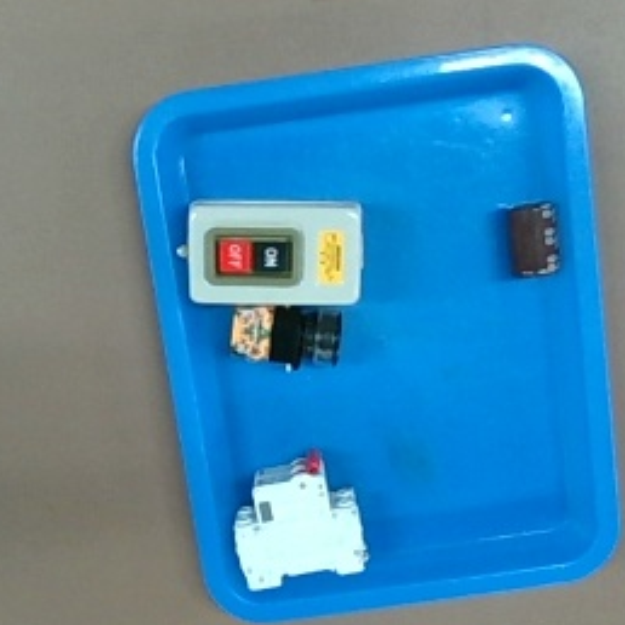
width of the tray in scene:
259 mm
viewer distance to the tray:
592 mm
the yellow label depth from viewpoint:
522 mm
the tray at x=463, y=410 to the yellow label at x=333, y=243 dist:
147 mm
